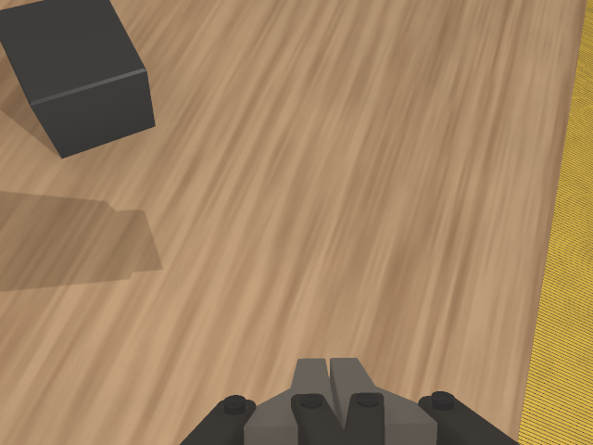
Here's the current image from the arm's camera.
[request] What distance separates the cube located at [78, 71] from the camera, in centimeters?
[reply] approximately 17.6 cm
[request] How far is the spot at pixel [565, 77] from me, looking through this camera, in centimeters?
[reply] approximately 30.0 cm
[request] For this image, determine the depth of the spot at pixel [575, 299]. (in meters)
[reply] approximately 1.283 m
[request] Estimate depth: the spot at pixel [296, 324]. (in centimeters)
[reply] approximately 20.8 cm
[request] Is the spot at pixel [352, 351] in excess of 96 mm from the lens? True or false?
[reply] true
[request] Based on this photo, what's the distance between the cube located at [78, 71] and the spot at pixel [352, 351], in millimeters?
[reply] approximately 168 mm
